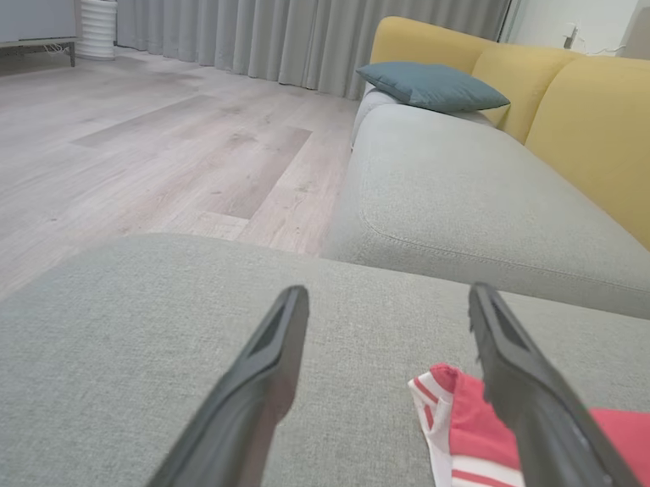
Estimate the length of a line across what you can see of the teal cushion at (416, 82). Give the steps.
Physical size ≈ 64.1 cm
Endpoints: (358, 69), (507, 103)
Apparent size = √((507 − 358)² + (103 − 69)²) = 153 px
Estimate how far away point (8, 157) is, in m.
1.212
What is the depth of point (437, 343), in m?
0.316
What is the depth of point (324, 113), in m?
2.783
